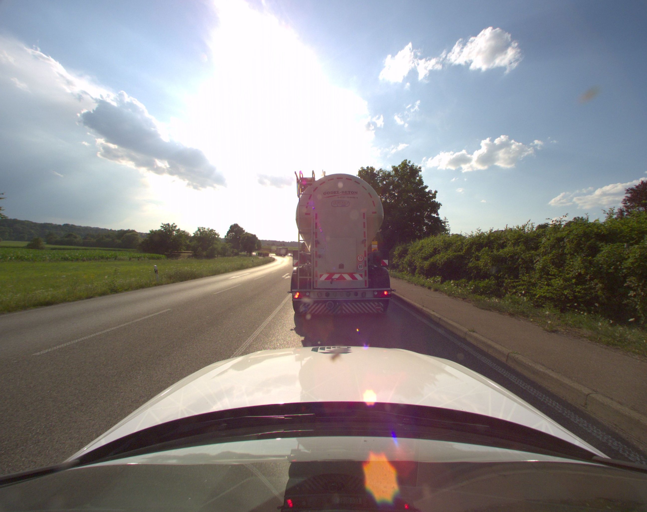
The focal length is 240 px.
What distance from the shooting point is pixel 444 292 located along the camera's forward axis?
8882 millimetres

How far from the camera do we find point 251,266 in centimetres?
3108

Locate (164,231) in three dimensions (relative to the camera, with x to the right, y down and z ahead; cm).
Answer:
(-4638, -642, 6883)

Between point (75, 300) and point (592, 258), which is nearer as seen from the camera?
point (592, 258)

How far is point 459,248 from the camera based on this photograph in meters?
10.4

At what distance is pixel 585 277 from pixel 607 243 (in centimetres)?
99

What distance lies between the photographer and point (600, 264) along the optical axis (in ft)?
15.8

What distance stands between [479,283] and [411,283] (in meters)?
4.38

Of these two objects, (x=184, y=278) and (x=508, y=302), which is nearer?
(x=508, y=302)

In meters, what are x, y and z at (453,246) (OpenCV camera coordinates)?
(5.55, -0.33, 10.73)

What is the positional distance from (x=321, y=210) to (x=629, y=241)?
6640 mm

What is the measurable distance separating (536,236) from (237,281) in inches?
559

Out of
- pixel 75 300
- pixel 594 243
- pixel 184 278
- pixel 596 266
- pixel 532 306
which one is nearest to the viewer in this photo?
pixel 596 266

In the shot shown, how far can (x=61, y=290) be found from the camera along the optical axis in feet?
27.9

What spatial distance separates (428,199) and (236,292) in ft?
77.9

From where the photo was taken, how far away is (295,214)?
661cm

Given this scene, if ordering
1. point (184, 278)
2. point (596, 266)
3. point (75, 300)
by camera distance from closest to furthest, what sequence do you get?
point (596, 266) < point (75, 300) < point (184, 278)

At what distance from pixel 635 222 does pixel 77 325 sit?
12692mm

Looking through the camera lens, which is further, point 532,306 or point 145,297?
point 145,297

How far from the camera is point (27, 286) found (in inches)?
410

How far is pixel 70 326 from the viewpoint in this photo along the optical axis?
5.32m

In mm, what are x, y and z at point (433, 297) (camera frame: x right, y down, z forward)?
(3478, 1406, 7955)

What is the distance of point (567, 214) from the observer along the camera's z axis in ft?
22.1
